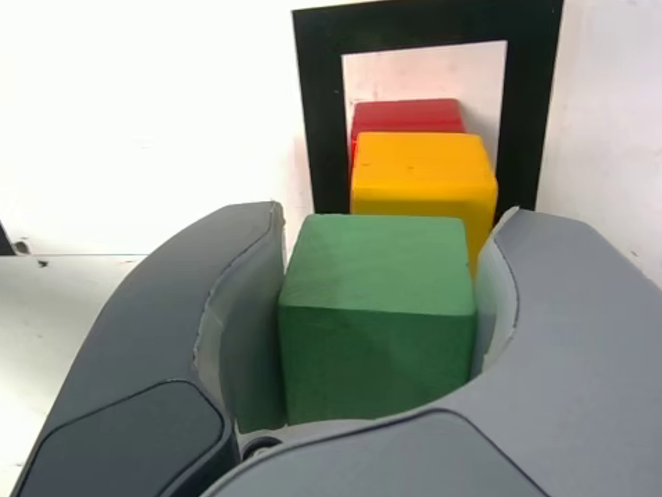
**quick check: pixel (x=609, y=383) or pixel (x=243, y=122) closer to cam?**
pixel (x=609, y=383)

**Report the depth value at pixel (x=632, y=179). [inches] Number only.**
9.1

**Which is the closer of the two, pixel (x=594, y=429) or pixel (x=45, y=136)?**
pixel (x=594, y=429)

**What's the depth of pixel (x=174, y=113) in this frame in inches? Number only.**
9.2

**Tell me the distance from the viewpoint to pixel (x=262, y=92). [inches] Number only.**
8.8

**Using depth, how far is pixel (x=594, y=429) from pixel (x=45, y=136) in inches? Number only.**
10.1

